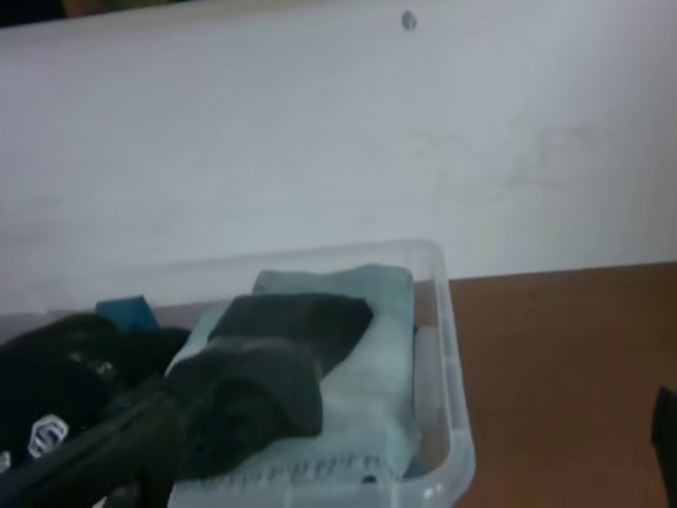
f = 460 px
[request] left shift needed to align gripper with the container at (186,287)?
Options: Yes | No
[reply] Yes
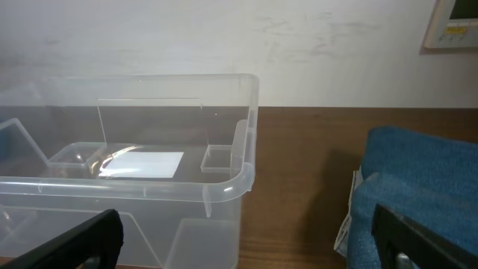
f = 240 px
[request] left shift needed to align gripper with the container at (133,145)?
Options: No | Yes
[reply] Yes
